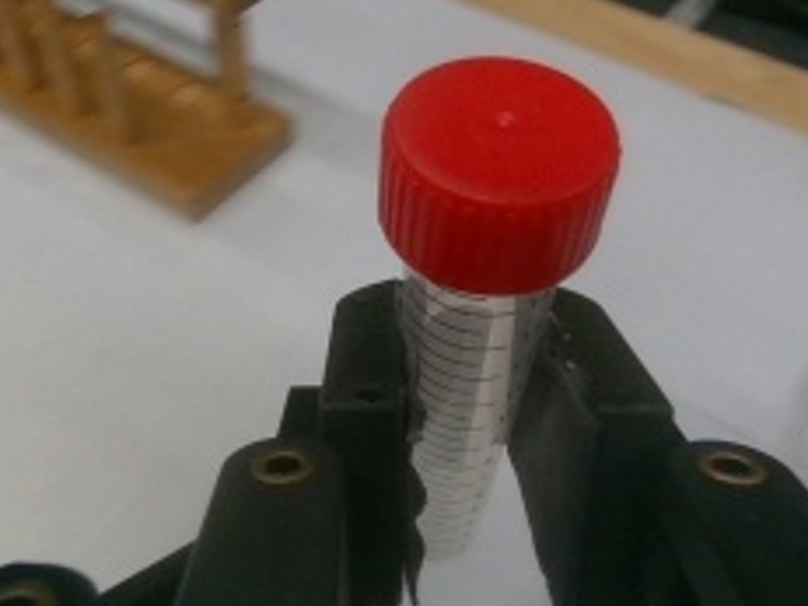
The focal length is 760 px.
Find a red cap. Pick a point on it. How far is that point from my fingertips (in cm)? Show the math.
Where the fingertips would meet: pixel (447, 351), depth ≈ 11.2 cm
Red cap: pixel (498, 131), depth ≈ 5.4 cm
Forward = object depth - fingertip depth = 5.4 - 11.2 = -5.8 cm
Right of the fingertips ≈ -0.1 cm
Down from the fingertips ≈ -1.9 cm
Distance = √(forward² + right² + down²) = √((-5.8)² + (-0.1)² + (-1.9)²) = 6.1 cm
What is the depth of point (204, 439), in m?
0.251
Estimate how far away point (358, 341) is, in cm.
8.8
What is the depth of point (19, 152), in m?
0.332
